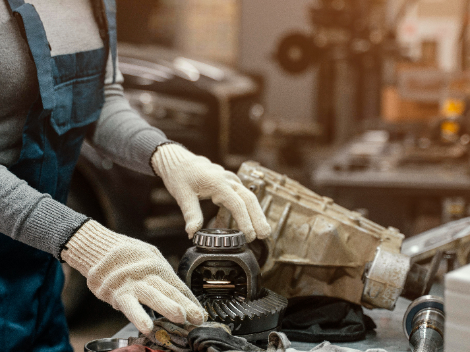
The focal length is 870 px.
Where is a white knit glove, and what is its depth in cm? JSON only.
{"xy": [131, 277], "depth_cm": 112.5}
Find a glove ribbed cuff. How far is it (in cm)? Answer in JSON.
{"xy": [89, 246], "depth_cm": 113.7}
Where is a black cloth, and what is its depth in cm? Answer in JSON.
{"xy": [325, 320], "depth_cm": 132.2}
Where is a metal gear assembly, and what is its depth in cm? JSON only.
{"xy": [231, 284], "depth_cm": 125.3}
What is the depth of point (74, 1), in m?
1.41
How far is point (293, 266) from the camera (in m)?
1.37
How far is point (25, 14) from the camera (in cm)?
126.8
